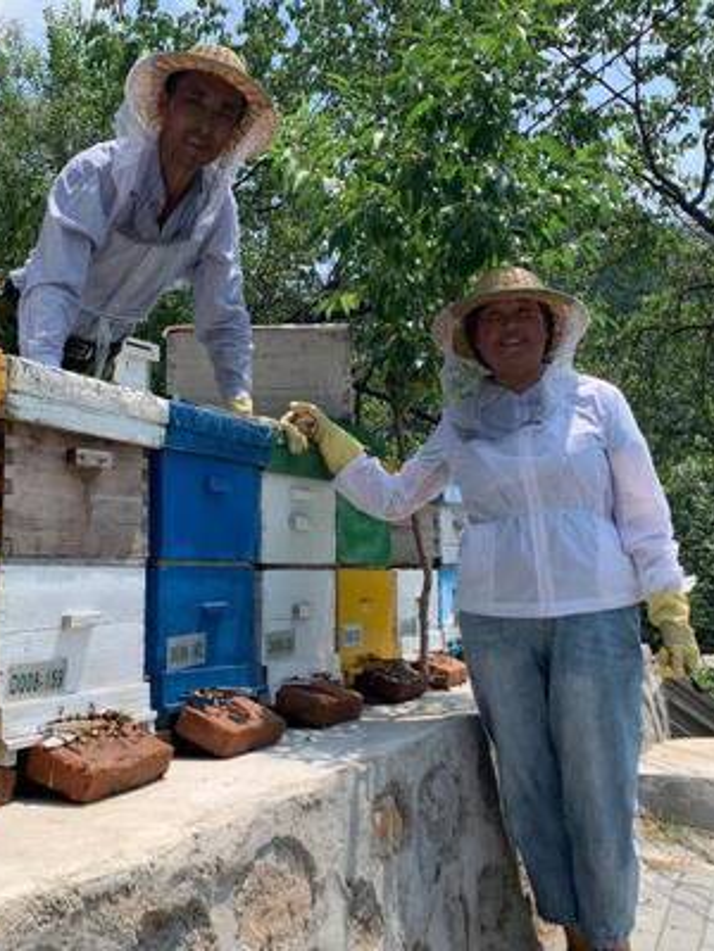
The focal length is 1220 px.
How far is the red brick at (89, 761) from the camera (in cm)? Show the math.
Edge pixels: (26, 778), (173, 753)
Actual size ~ 29.0 cm
Size in pixels = sqrt((173 - 26)**2 + (778 - 753)**2) = 149 px
Distance = focal length * actual size / size in pixels = 1220 * 29.0 / 149 = 237.4 cm
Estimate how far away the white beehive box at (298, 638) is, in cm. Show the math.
Edge pixels: (269, 568), (274, 693)
Actual size ~ 36.1 cm
Size in pixels = sqrt((274 - 269)**2 + (693 - 568)**2) = 125 px
Distance = focal length * actual size / size in pixels = 1220 * 36.1 / 125 = 352.3 cm
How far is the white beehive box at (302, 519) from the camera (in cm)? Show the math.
Edge pixels: (297, 476), (297, 566)
Actual size ~ 26.1 cm
Size in pixels = 566 - 476 = 90 px
Distance = focal length * actual size / size in pixels = 1220 * 26.1 / 90 = 353.8 cm
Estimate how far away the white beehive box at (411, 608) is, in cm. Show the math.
Edge pixels: (409, 568), (417, 659)
Actual size ~ 33.1 cm
Size in pixels = sqrt((417 - 409)**2 + (659 - 568)**2) = 91 px
Distance = focal length * actual size / size in pixels = 1220 * 33.1 / 91 = 443.8 cm
